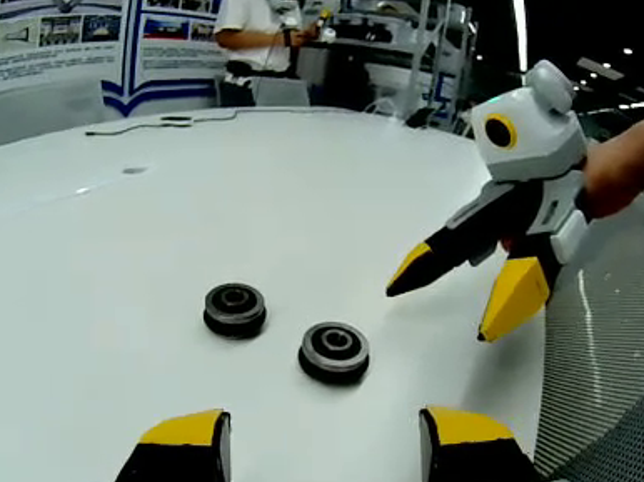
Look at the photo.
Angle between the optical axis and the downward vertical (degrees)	64
